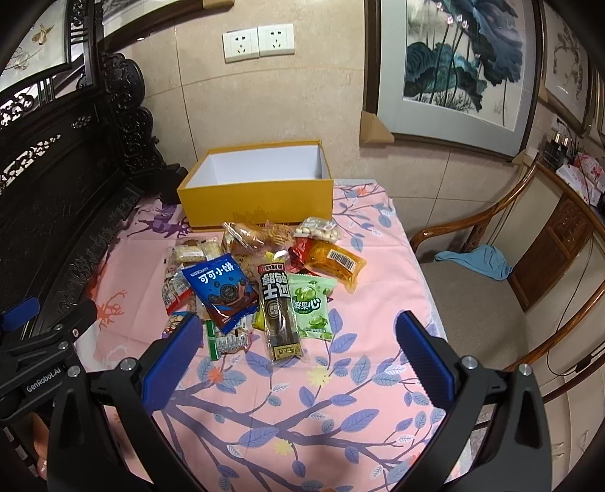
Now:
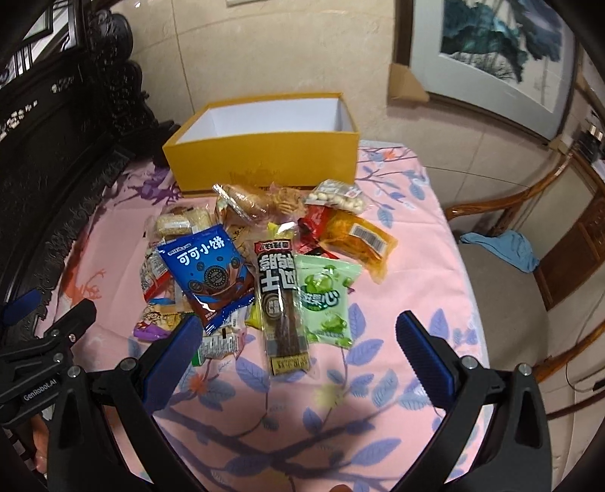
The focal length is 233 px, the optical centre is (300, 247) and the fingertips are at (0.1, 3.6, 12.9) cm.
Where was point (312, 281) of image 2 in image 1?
[300, 292]
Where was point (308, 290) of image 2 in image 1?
[298, 299]
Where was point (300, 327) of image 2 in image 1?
[293, 325]
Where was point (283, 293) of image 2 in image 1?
[280, 300]
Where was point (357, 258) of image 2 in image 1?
[334, 275]
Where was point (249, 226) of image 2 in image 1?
[251, 254]
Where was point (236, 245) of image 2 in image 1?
[242, 269]
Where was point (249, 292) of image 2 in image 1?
[254, 303]
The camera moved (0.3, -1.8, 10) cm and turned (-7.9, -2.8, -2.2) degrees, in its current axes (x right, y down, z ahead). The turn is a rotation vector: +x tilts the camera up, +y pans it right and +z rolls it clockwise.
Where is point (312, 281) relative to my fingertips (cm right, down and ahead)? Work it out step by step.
In image 1: (300, 292)
Lens distortion: small
Corrected for the turn = (300, 292) rotated by (7.9, 2.8, 2.2) degrees = (310, 260)
Parallax in y = 260 - 281 = -21 px
Pixels from centre = 260 - 247 = 13 px
Depth = (focal length · move down - pixels from centre · move ahead) / parallax = (233 · (-1.8) - 13 · 10) / (-21) = (-419.4 - 130) / (-21) = -549.4 / (-21) = 26.2 cm
Right of the camera = (x - centre x) · depth / focal length = (312 - 300) · 26.2 / 233 = 1.3 cm
Down from the camera = (y - centre y) · depth / focal length = (281 - 247) · 26.2 / 233 = 3.8 cm
From the fingertips = (right, down, depth) - fingertips = (1.3, 3.8, 26.2) - (0.1, 3.6, 12.9) = (1.2, 0.2, 13.3) cm
Would closing now pinch that exact spot? no
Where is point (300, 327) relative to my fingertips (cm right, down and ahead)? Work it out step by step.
In image 1: (293, 325)
Lens distortion: small
Corrected for the turn = (293, 325) rotated by (7.9, 2.8, 2.2) degrees = (302, 291)
Parallax in y = 291 - 327 = -36 px
Pixels from centre = 291 - 247 = 44 px
Depth = (focal length · move down - pixels from centre · move ahead) / parallax = (233 · (-1.8) - 44 · 10) / (-36) = (-419.4 - 440) / (-36) = -859.4 / (-36) = 23.9 cm
Right of the camera ≈ 0.0 cm
Down from the camera ≈ 8.5 cm
From the fingertips = (right, down, depth) - fingertips = (0.0, 8.5, 23.9) - (0.1, 3.6, 12.9) = (-0.1, 4.9, 11.0) cm
Would closing now pinch that exact spot? no
